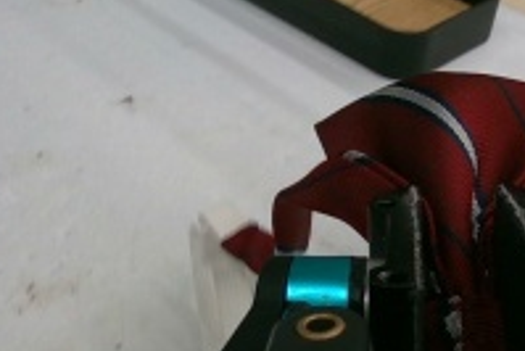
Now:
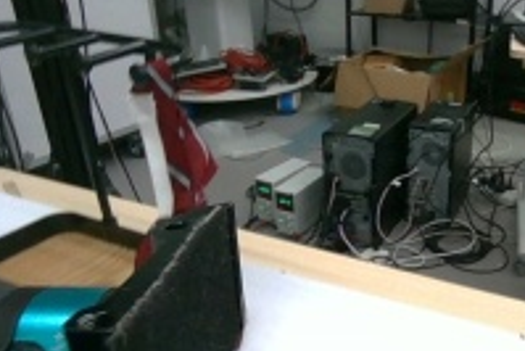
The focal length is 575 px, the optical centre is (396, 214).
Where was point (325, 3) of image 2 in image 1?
out of view
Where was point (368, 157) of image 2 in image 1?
out of view
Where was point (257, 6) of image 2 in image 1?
out of view
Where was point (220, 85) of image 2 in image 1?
out of view
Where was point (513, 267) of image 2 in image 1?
out of view
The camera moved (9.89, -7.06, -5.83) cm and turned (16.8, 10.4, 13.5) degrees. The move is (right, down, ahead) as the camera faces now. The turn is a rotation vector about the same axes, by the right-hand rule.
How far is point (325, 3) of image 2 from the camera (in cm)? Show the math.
Match in image 1: out of view, so can't triangulate
Depth by eye ~ 334.5 cm
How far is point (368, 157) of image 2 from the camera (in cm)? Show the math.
Match in image 1: out of view, so can't triangulate
Depth by eye ~ 161.8 cm
